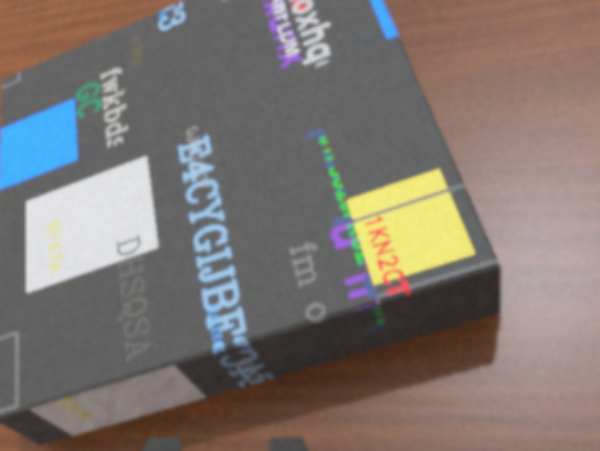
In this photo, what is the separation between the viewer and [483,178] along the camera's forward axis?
0.194 meters

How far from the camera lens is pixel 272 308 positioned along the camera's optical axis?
0.160m

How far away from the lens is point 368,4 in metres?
0.208

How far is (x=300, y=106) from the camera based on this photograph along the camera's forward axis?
0.634 ft

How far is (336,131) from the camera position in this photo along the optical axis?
18.5 cm

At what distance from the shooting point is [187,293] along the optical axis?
168 mm

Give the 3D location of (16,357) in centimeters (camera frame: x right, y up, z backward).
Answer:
(-7.3, -3.4, -17.0)

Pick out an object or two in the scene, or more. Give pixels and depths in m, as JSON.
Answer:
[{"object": "box", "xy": [225, 202], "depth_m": 0.181}]

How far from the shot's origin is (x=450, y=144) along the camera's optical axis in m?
0.203

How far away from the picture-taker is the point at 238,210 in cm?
17.9

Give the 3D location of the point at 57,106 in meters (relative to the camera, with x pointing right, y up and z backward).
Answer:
(-0.078, 0.038, -0.221)
